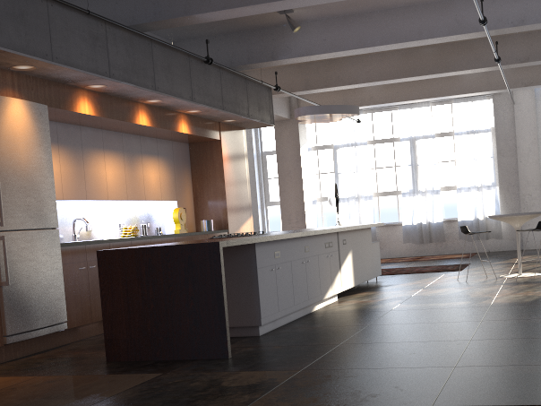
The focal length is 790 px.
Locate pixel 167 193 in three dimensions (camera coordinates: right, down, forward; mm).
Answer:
(-1512, -137, 11794)

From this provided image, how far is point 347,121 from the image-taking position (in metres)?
20.2

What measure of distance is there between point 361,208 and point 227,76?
9.10m

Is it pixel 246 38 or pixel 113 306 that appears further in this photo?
pixel 246 38

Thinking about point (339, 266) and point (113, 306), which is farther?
point (339, 266)

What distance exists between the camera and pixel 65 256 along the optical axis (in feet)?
27.3

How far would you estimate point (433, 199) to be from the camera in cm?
1934

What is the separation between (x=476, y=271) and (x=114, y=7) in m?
7.45

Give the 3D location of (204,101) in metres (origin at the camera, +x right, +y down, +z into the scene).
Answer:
(-0.87, -1.34, 10.79)

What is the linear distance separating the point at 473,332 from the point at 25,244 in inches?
166

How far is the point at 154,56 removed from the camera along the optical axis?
954 cm

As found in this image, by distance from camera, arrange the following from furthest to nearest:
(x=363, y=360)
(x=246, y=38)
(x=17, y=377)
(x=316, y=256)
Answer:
(x=246, y=38), (x=316, y=256), (x=17, y=377), (x=363, y=360)

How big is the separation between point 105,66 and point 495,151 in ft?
42.0

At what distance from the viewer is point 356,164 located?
20126 millimetres

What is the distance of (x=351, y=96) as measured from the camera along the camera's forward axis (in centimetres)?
1737

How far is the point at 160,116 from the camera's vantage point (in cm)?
1063

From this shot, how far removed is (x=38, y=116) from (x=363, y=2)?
16.1ft

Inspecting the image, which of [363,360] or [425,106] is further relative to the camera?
[425,106]

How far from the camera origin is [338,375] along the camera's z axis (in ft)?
17.6

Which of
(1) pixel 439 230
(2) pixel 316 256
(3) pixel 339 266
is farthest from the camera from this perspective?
(1) pixel 439 230

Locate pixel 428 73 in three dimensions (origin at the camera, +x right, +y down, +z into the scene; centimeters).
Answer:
(278, -227, 1397)

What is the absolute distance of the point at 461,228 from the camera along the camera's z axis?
38.7 ft

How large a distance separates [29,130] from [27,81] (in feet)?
1.72
